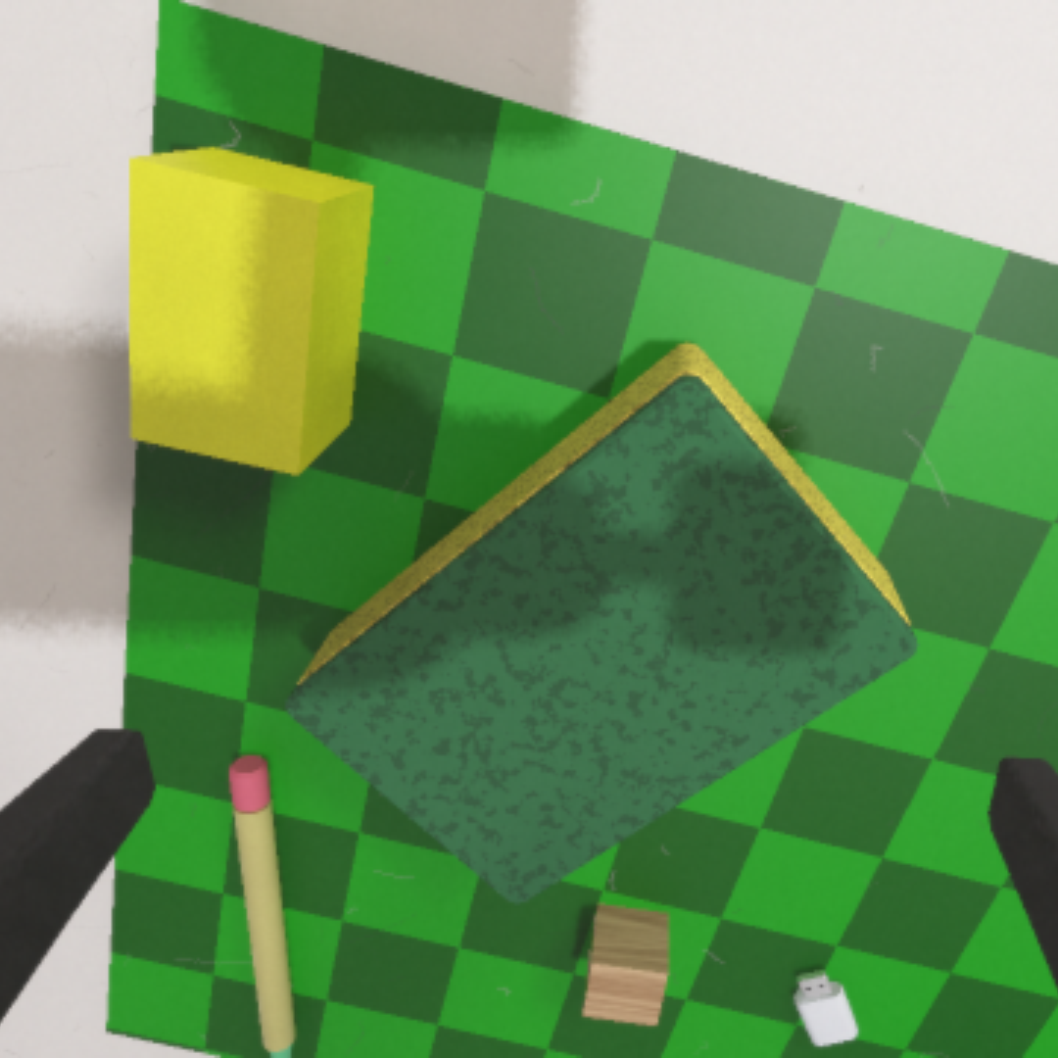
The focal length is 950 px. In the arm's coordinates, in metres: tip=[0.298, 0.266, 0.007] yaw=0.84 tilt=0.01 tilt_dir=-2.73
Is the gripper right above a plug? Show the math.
Plug: pixel (824, 1009)
Going straight down, the gripper lands at: (606, 539)
Error right in the image ≈ 0.059 m
Error up in the image ≈ -0.156 m
Image right, in the arm's axes = (cos(yaw), sin(yaw)) = (cos(0.84), sin(0.84)) = (0.667, 0.745)
Image up, in the arm's axes = (-sin(yaw), cos(yaw)) = (-0.745, 0.667)
Move = error right · image right + error up · image up = 0.059 · (0.667, 0.745) + (-0.156) · (-0.745, 0.667) = (0.156, -0.060) m
Goal = tip + move = (0.298, 0.266) + (0.156, -0.060) = (0.454, 0.206) m
Distance to move = √(0.156² + (-0.060)²) = 0.167 m
Lined up (within 0.02 m)? 0.167 ≥ 0.02, so no
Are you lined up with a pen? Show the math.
Pen: pixel (263, 900)
Going straight down, the gripper lands at: (606, 539)
Error right in the image ≈ -0.094 m
Error up in the image ≈ -0.121 m
Image right, in the arm's axes = (cos(yaw), sin(yaw)) = (cos(0.84), sin(0.84)) = (0.667, 0.745)
Image up, in the arm's axes = (-sin(yaw), cos(yaw)) = (-0.745, 0.667)
Move = error right · image right + error up · image up = -0.094 · (0.667, 0.745) + (-0.121) · (-0.745, 0.667) = (0.027, -0.151) m
Goal = tip + move = (0.298, 0.266) + (0.027, -0.151) = (0.325, 0.115) m
Distance to move = √(0.027² + (-0.151)²) = 0.153 m
Lined up (within 0.02 m)? 0.153 ≥ 0.02, so no
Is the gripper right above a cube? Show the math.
Cube: pixel (627, 965)
Going straight down, the gripper lands at: (606, 539)
Error right in the image ≈ 0.004 m
Error up in the image ≈ -0.126 m
Image right, in the arm's axes = (cos(yaw), sin(yaw)) = (cos(0.84), sin(0.84)) = (0.667, 0.745)
Image up, in the arm's axes = (-sin(yaw), cos(yaw)) = (-0.745, 0.667)
Move = error right · image right + error up · image up = 0.004 · (0.667, 0.745) + (-0.126) · (-0.745, 0.667) = (0.097, -0.081) m
Goal = tip + move = (0.298, 0.266) + (0.097, -0.081) = (0.395, 0.185) m
Distance to move = √(0.097² + (-0.081)²) = 0.126 m
Lined up (within 0.02 m)? 0.126 ≥ 0.02, so no
